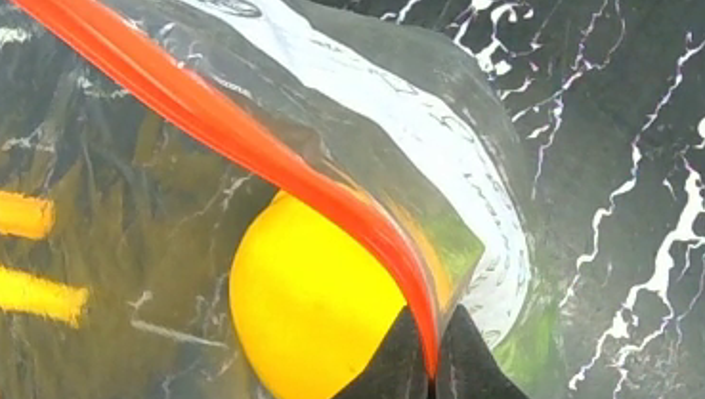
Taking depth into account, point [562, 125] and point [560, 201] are 0.037 meters apart.
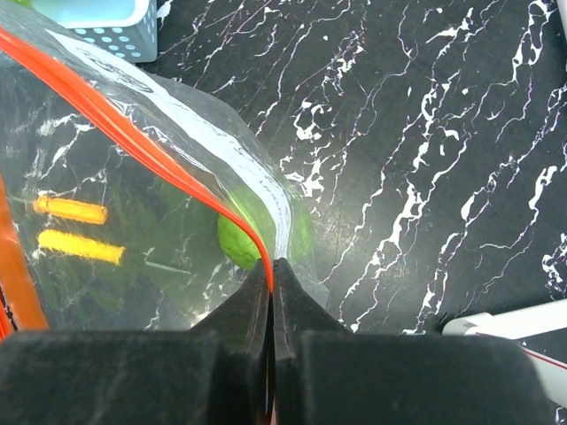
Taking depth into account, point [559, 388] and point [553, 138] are 0.275 meters apart.
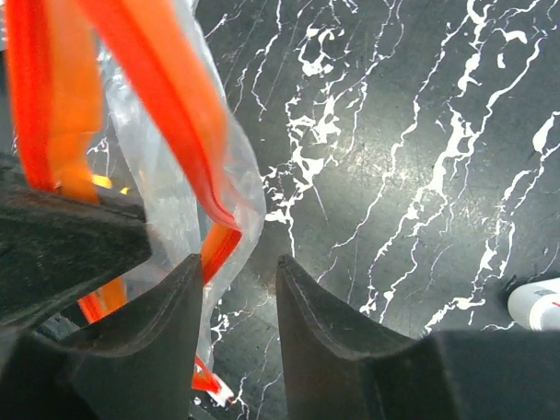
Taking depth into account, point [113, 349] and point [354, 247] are 0.290 meters apart.
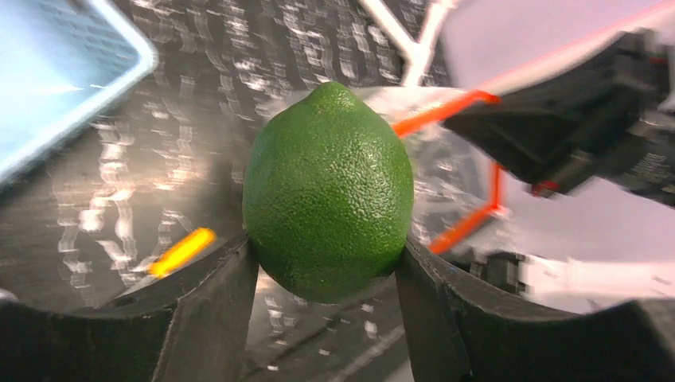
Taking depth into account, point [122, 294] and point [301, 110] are 0.301 meters apart.
